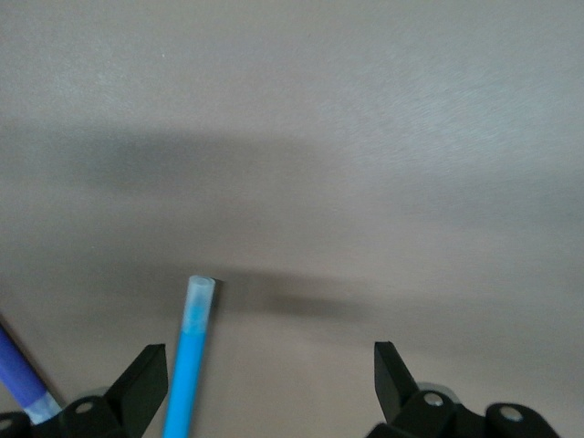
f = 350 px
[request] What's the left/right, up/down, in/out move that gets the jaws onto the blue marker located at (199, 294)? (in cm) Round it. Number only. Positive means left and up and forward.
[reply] (5, 1, 5)
